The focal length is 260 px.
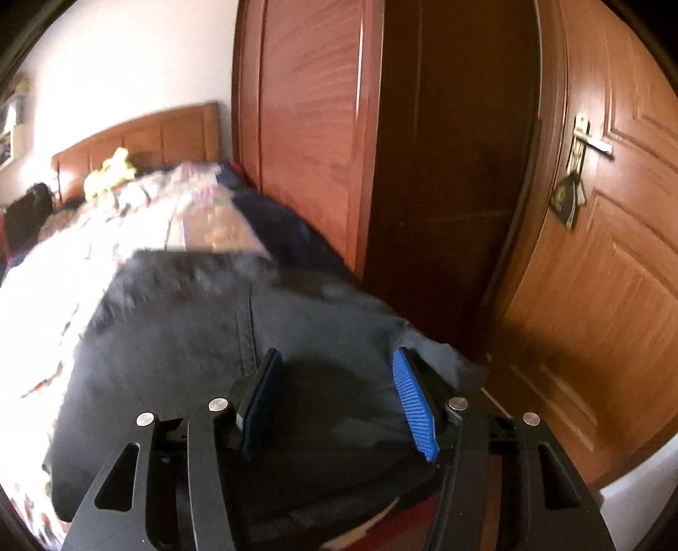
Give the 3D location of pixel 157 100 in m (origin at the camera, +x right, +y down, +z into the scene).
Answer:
(-1.346, -1.394, 1.184)

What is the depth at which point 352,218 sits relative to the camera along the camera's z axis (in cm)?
41.9

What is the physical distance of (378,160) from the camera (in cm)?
32.0

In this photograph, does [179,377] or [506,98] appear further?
[506,98]

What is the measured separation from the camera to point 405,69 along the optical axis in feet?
0.82

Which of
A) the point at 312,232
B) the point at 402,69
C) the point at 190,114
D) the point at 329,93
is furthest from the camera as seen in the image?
the point at 190,114

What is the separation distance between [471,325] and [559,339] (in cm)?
34.5

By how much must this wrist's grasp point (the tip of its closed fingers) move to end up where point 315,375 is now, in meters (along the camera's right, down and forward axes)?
(-0.013, 0.009, 0.001)

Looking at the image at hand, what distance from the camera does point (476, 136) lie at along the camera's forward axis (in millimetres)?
381

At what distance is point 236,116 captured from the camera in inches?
49.55

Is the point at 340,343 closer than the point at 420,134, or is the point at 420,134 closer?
the point at 340,343

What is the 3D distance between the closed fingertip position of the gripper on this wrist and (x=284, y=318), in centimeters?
5.3

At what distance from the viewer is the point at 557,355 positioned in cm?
57.0

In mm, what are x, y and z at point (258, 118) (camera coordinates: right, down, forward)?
(-302, -640, 791)

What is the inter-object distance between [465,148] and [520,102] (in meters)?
0.27

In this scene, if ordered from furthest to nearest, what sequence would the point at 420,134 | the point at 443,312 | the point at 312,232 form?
1. the point at 443,312
2. the point at 312,232
3. the point at 420,134

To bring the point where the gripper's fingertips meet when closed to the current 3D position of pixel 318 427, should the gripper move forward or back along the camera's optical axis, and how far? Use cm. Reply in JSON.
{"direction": "back", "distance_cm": 2.3}

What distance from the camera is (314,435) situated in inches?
4.00

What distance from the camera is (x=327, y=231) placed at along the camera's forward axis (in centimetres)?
52.6

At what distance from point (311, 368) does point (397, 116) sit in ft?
1.09

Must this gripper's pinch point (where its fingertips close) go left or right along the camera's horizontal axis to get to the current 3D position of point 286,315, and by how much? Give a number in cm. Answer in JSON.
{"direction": "left", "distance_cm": 3.5}

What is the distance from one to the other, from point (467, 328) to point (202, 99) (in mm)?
2230

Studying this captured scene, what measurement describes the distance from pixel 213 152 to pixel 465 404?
6.769 ft

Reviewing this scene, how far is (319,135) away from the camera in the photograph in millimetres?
447

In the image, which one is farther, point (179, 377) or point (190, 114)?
point (190, 114)

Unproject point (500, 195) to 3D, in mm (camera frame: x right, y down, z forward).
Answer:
(397, -230, 521)

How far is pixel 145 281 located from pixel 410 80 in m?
0.41
